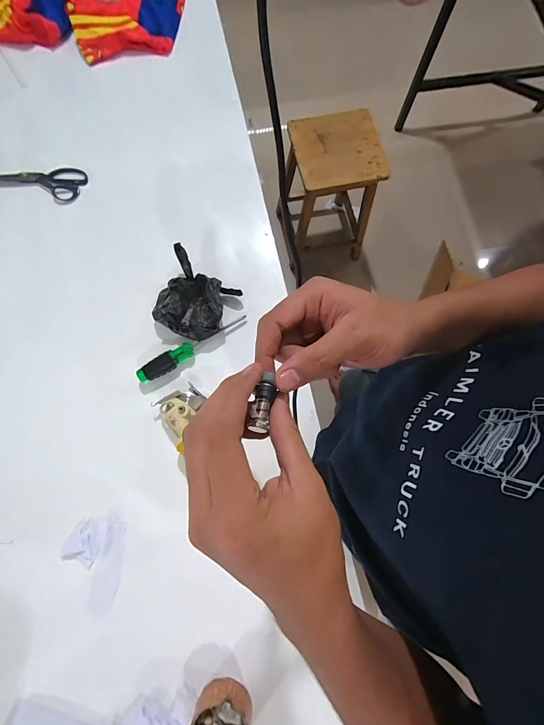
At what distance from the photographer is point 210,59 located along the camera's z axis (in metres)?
0.791

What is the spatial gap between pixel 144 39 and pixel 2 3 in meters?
0.349

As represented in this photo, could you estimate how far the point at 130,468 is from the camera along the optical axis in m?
0.604

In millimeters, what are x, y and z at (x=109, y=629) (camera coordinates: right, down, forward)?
(-253, 414, 530)

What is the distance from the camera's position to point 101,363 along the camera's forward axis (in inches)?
26.11

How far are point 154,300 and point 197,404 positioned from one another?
231 millimetres

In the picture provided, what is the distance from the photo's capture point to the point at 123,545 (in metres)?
0.560

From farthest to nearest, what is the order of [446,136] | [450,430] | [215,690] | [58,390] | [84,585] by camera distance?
1. [446,136]
2. [58,390]
3. [84,585]
4. [215,690]
5. [450,430]

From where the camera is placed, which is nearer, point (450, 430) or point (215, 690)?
point (450, 430)

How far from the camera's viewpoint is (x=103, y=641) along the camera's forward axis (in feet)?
1.722

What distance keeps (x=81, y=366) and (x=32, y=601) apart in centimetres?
39.0

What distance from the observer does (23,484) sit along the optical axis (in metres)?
0.584

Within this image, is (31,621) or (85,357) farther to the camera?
(85,357)

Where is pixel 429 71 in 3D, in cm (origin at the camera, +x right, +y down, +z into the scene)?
(67.1, -124.3, 143.5)

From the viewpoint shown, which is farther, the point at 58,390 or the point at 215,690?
the point at 58,390

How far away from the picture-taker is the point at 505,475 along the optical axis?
8.72 inches

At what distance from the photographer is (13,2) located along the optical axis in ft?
2.586

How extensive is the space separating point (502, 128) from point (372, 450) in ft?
6.803

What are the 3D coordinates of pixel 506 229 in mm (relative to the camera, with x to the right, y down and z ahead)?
(1241, -708, 1800)

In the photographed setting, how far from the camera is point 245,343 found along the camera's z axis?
2.116ft

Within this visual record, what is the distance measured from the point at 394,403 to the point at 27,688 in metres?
0.674

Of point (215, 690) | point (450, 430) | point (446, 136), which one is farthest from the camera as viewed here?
point (446, 136)

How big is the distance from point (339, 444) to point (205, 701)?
1.327ft
